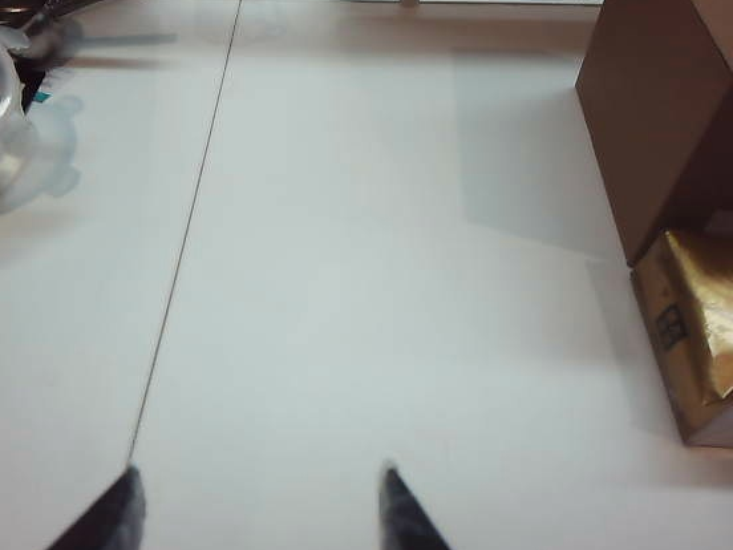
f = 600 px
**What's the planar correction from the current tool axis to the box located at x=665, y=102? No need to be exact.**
Right 25 cm; down 4 cm.

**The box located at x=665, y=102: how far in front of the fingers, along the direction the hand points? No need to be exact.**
36 cm.

